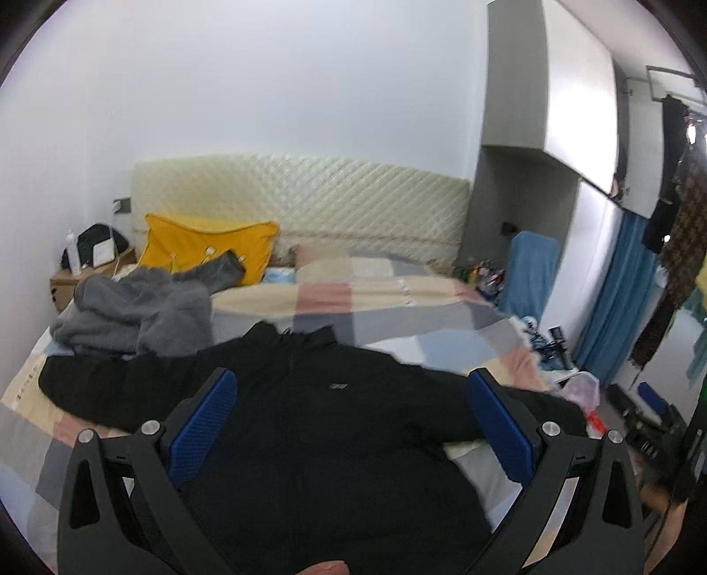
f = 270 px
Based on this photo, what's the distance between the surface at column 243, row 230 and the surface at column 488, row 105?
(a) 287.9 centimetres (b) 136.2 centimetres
(b)
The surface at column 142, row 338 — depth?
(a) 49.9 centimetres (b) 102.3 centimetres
(a)
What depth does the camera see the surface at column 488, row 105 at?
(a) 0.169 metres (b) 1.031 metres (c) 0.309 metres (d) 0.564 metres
(b)
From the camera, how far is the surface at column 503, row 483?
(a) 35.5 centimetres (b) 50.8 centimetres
(a)
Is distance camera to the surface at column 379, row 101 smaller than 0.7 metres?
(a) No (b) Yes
(a)
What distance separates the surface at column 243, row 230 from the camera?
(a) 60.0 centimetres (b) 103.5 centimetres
(b)
